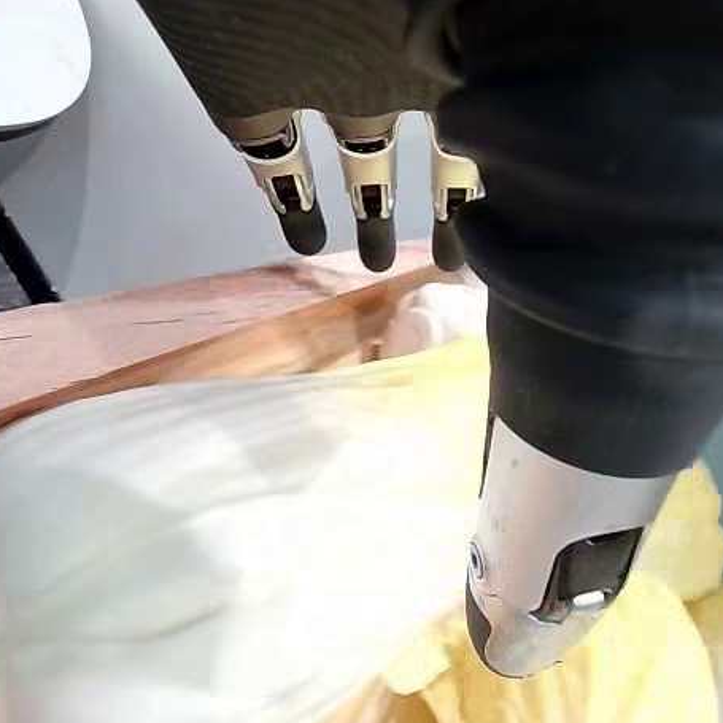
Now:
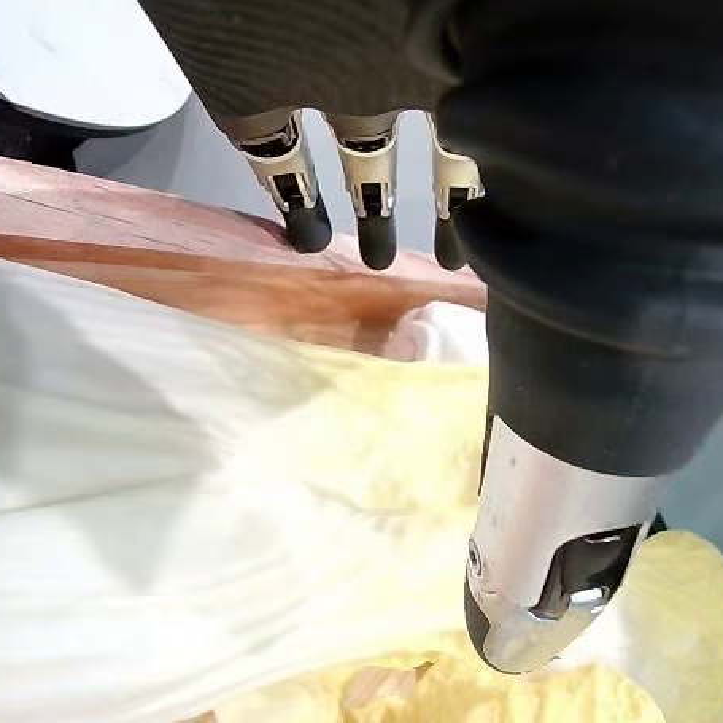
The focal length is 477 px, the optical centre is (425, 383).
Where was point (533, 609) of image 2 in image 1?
moved
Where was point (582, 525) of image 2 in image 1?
moved
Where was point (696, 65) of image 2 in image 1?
on the gripper
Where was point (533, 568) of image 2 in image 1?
moved
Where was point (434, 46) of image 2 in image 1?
on the gripper
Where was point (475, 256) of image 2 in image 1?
on the gripper
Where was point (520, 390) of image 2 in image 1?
on the gripper
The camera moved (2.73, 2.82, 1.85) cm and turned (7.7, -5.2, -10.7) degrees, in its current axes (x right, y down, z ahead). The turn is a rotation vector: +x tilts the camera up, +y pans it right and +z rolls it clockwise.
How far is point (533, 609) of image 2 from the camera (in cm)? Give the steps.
In image 1: it moved, so can't triangulate
Estimated depth: about 8.6 cm
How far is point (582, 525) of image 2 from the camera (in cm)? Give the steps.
In image 1: it moved, so can't triangulate
Estimated depth: about 8.2 cm
